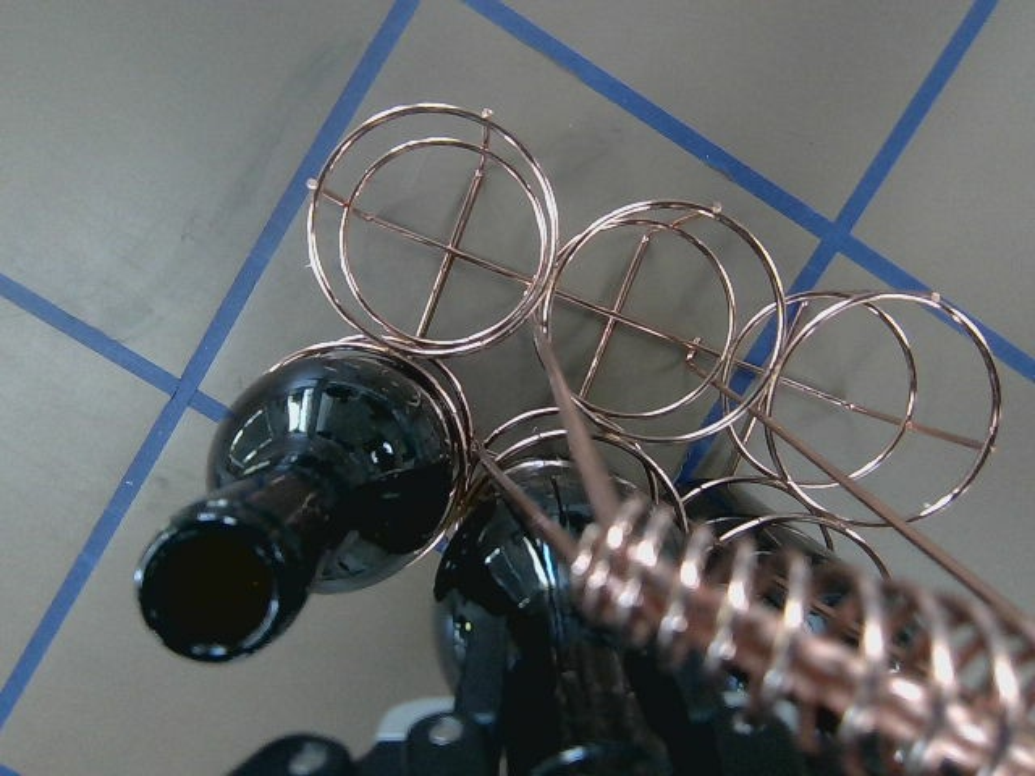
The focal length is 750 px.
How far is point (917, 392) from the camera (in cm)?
38.4
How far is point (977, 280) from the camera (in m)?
0.376
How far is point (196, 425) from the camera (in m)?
0.380
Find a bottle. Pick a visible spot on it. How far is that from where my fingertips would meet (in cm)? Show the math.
Where the fingertips would meet: at (577, 664), depth ≈ 16.0 cm
Bottle: at (340, 464), depth ≈ 19.4 cm
Ahead = object depth − fingertip depth = 19.4 − 16.0 = 3.4 cm
Right of the fingertips ≈ -5.9 cm
Down from the fingertips ≈ -3.9 cm
Straight-line distance = √(ahead² + right² + down²) = √(3.4² + (-5.9)² + (-3.9)²) = 7.8 cm
